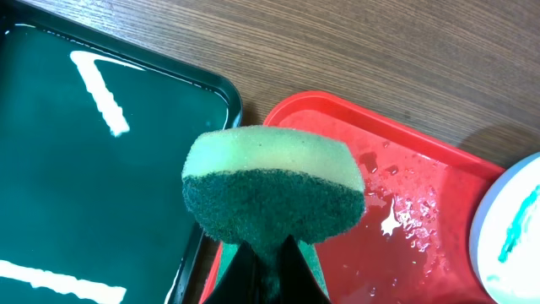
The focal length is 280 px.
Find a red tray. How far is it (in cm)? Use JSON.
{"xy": [402, 264], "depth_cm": 27.6}
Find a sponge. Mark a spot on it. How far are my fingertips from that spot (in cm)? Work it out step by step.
Where the fingertips would meet: pixel (268, 249), depth ≈ 9.5 cm
Sponge: pixel (274, 187), depth ≈ 8.1 cm
Forward = object depth - fingertip depth = 8.1 - 9.5 = -1.4 cm
Right of the fingertips ≈ 0.2 cm
Down from the fingertips ≈ -2.4 cm
Distance = √(forward² + right² + down²) = √((-1.4)² + 0.2² + (-2.4)²) = 2.8 cm
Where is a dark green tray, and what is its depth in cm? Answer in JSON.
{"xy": [110, 106], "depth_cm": 21.3}
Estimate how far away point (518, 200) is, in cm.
27.9
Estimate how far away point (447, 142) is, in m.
0.280
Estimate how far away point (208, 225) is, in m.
0.086
